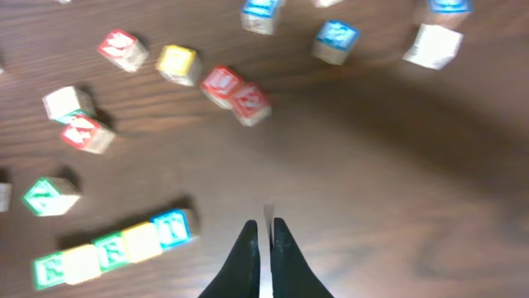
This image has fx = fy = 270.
If the image is cropped to the columns between its right edge and the blue-faced cube near column 256, row 16's center, is the yellow end block near column 140, row 235's center inside the crop?
No.

Printed on a clear overhead transparency and flipped over, which side of the blue-faced cube near column 256, row 16 would the yellow end block near column 140, row 235 show up on, right or left?
Right.

